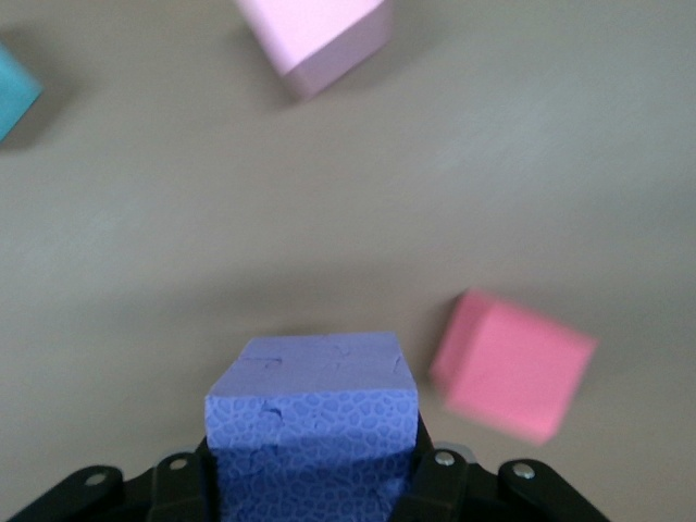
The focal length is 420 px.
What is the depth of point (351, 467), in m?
0.12
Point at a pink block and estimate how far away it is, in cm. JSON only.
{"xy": [508, 367], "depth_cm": 21.9}
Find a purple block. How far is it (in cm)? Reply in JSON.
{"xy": [312, 415], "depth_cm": 11.7}
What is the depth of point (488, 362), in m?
0.22
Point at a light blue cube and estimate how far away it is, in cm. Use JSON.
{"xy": [20, 89], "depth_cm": 27.9}
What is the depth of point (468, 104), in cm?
27.1
